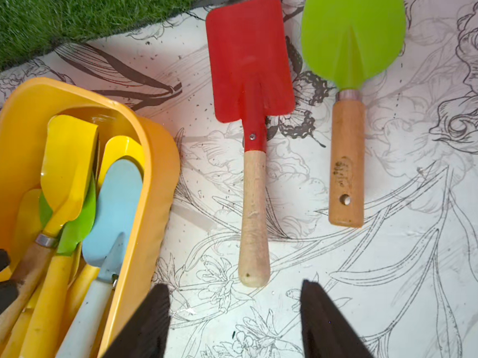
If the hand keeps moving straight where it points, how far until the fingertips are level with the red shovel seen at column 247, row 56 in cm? about 16.9 cm
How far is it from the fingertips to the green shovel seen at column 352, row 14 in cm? about 19.5 cm
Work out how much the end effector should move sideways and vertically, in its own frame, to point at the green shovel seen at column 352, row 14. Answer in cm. 8.4 cm right and 7.4 cm up
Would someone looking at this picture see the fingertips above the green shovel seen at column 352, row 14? no
